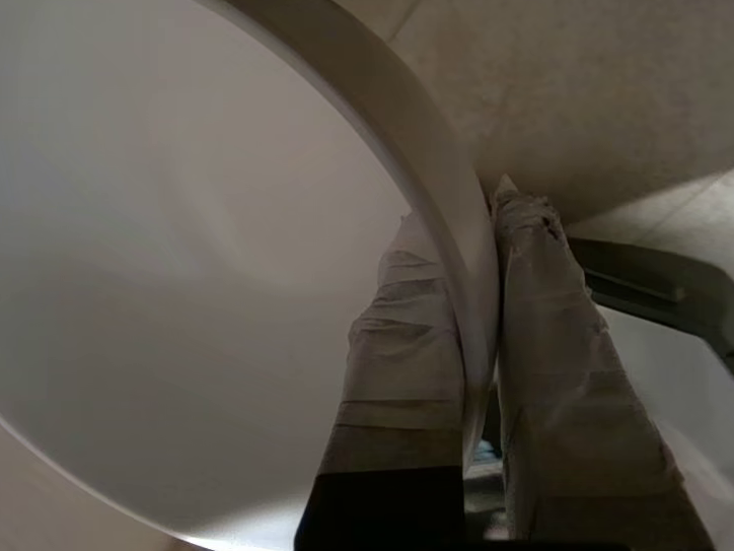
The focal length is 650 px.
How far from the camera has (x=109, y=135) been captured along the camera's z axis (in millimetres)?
127

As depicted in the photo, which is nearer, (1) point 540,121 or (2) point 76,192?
(2) point 76,192

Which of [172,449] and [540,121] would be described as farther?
[540,121]

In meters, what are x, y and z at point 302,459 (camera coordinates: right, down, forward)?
(-0.013, 0.039, 0.143)

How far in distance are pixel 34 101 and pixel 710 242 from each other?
25.80 inches

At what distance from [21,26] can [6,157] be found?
0.030 meters

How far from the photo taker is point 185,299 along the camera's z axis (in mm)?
147

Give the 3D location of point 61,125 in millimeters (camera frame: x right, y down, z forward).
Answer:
(-56, -28, 124)

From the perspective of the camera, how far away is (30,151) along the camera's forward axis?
12.6 centimetres

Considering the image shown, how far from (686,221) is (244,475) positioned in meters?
0.608

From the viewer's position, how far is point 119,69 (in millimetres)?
115

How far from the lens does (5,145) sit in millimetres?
123

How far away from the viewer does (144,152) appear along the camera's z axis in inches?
5.12

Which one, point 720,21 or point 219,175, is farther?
point 720,21

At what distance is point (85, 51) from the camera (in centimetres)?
11.1

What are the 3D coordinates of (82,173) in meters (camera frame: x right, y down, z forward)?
(-0.055, -0.020, 0.131)

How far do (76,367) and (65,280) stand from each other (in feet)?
0.061

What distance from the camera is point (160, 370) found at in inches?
5.78

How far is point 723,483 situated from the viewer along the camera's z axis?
1.618 feet

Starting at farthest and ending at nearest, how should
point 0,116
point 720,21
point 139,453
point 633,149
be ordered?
point 633,149 > point 720,21 > point 139,453 > point 0,116

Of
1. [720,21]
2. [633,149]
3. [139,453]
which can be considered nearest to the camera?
[139,453]

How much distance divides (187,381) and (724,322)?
0.445m

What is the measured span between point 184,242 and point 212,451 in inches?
1.77
